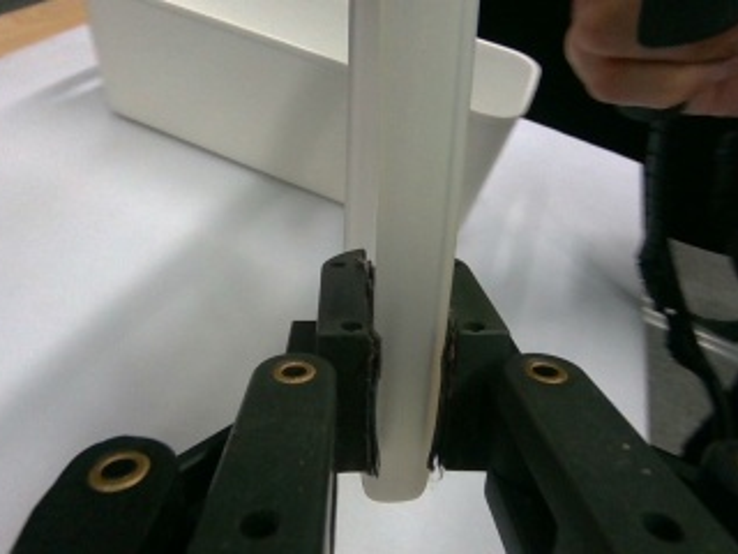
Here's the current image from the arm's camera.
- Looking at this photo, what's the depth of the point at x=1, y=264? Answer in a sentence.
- That's 9.6 inches.
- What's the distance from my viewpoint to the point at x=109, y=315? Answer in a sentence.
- The depth is 9.3 inches.
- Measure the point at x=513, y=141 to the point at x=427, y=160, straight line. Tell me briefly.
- Around 15.8 inches, point to point.
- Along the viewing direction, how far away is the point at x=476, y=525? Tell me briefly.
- 8.1 inches from the camera.
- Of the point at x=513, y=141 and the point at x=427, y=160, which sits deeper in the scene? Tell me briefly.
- The point at x=513, y=141.
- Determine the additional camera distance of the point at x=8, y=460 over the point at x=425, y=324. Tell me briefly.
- Estimated 4.2 inches.
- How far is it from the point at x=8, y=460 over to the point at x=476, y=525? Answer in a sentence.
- The distance is about 7.3 inches.
